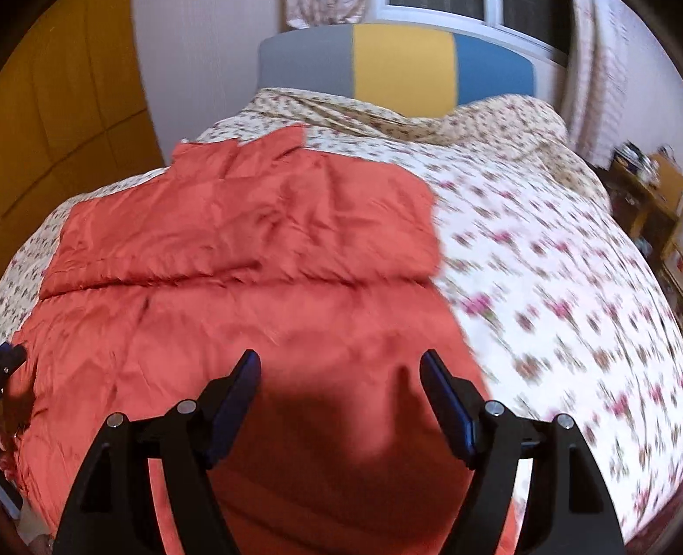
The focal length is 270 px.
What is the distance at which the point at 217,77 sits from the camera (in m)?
1.044

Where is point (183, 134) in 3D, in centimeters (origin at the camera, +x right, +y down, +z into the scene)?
(-99.3, -91.7, 131.4)

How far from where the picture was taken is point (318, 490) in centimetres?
9.6

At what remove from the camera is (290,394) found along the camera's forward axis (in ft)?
0.437

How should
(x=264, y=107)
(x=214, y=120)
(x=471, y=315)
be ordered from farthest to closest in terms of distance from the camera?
(x=214, y=120), (x=264, y=107), (x=471, y=315)

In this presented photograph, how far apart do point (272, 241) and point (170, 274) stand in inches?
3.34

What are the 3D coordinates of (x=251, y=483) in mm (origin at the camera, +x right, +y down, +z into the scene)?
(-43, 99, 96)

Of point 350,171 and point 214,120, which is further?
point 214,120

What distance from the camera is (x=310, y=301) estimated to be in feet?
0.574

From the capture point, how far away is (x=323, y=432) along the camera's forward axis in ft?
0.390

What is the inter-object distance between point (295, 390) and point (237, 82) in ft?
5.057

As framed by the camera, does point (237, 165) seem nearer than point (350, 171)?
No

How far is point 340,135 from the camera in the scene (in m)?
0.894

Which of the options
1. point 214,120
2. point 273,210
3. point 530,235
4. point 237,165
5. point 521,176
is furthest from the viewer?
point 214,120

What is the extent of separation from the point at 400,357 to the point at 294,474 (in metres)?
0.086

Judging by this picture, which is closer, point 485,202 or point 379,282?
point 379,282

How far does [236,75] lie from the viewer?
1.043m

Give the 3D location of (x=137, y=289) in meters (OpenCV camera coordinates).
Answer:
(-0.169, 0.008, 0.177)

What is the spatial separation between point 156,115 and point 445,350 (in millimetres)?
1971

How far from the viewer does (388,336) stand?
0.518 feet

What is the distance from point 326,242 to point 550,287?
0.228 metres

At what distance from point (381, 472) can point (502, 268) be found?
0.720 ft

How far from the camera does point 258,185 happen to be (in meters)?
0.247
